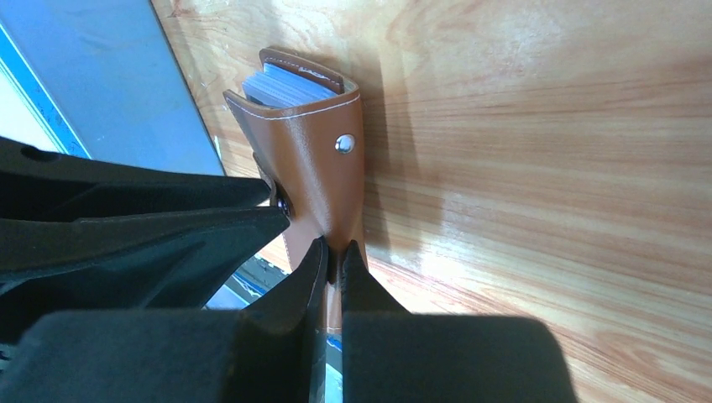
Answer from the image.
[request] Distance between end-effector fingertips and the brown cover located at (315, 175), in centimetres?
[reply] 3.7 cm
